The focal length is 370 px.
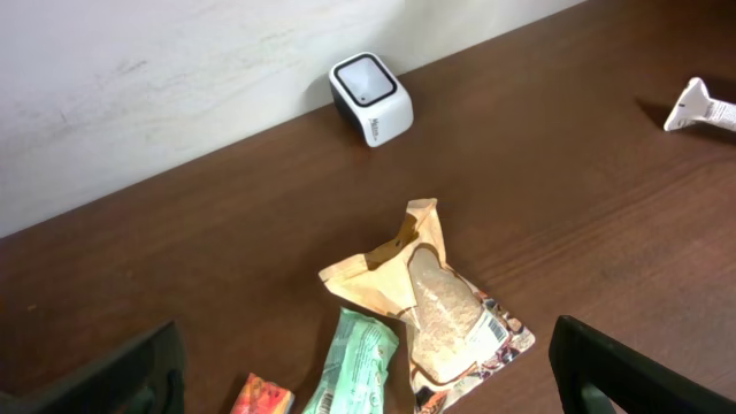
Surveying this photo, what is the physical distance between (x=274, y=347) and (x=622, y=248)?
0.425 metres

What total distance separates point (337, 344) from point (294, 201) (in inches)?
9.01

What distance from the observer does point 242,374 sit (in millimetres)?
406

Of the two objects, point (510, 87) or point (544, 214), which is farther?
point (510, 87)

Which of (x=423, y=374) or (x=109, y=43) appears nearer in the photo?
(x=423, y=374)

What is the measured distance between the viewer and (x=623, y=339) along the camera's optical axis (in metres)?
0.384

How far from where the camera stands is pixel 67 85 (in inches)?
18.31

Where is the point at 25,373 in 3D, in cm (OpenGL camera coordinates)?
(-40.1, -19.3, -43.3)

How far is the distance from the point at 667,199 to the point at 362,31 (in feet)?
1.616

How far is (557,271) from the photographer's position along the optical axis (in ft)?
1.428

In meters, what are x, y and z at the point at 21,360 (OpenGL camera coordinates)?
(-0.416, -0.183, -0.443)

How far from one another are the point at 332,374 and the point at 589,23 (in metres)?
0.786

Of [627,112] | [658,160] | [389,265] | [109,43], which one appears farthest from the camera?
[627,112]

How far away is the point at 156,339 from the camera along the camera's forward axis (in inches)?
3.31

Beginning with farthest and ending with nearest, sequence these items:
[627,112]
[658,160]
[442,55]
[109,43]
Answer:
[442,55] → [627,112] → [658,160] → [109,43]

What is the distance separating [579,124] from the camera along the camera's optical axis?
0.568 meters

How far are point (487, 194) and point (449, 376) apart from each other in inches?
9.96

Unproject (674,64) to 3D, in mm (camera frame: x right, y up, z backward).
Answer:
(517, 242, -625)

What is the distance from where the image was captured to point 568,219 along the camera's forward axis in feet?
1.557

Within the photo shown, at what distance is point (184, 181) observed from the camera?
0.590m

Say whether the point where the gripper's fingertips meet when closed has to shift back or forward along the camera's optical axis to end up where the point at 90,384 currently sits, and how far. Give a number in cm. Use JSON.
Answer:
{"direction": "back", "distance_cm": 3.0}

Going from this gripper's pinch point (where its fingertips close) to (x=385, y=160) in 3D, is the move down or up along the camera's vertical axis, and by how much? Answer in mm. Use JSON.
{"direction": "up", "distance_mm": 106}

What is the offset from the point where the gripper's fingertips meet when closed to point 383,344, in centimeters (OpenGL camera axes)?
(1.6, -10.6, -28.6)

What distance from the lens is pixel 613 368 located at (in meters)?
0.072

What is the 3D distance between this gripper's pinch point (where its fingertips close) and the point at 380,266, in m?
0.255

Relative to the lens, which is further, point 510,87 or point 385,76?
point 510,87

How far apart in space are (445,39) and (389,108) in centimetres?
23.2
